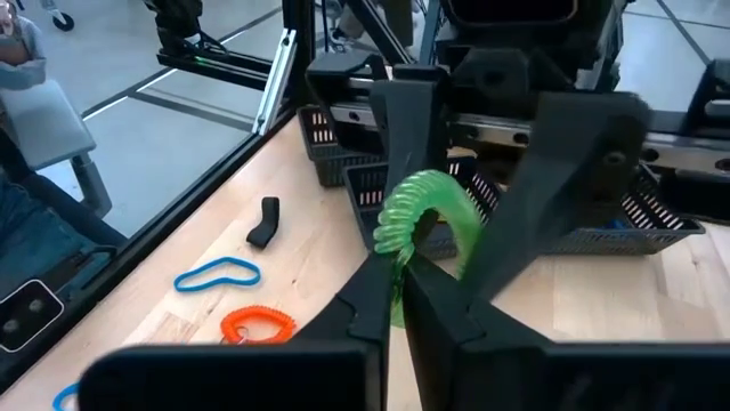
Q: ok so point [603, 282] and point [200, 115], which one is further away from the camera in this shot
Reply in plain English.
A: Of the two, point [603, 282] and point [200, 115], the farther is point [200, 115].
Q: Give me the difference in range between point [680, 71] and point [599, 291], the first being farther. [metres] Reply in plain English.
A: Measured from the camera, point [680, 71] sits behind point [599, 291] by 2.546 m.
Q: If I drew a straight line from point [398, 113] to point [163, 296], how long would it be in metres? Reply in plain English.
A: Point [398, 113] and point [163, 296] sit about 0.289 m from each other.
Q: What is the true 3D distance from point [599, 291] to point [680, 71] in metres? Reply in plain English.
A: As the crow flies, point [599, 291] to point [680, 71] is 3.594 m.
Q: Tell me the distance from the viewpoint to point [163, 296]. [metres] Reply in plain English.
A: From where the picture was taken, point [163, 296] is about 0.328 m away.
